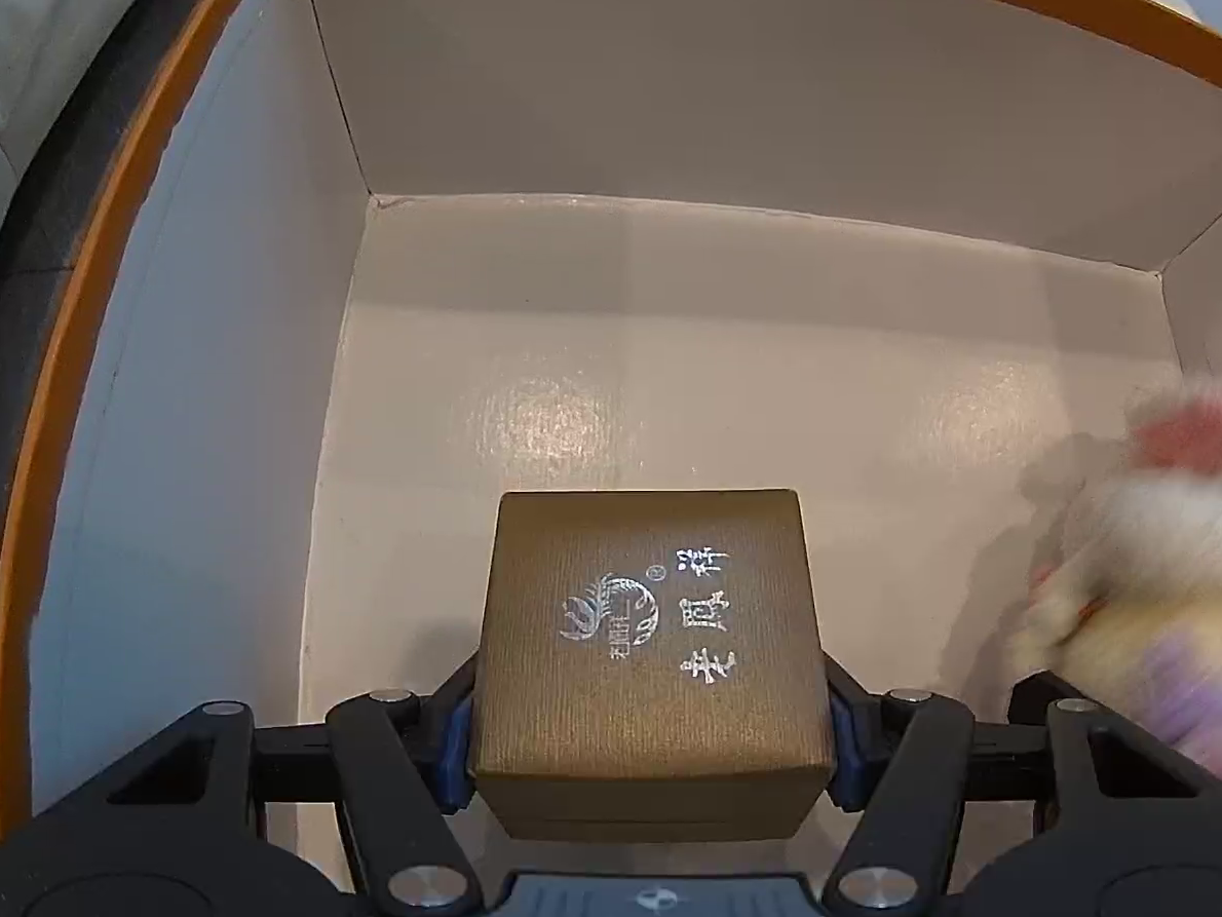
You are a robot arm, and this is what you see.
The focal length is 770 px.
<question>If the camera swivels sideways, in which direction, left or right, does the crocheted bunny get centred before it is lost?</question>
<answer>Right</answer>
<question>Suppose a robot must pull the crocheted bunny, not push it, so it ends up further off-centre in the image. Which side of the crocheted bunny should the gripper hold, right or left?</question>
<answer>Right</answer>
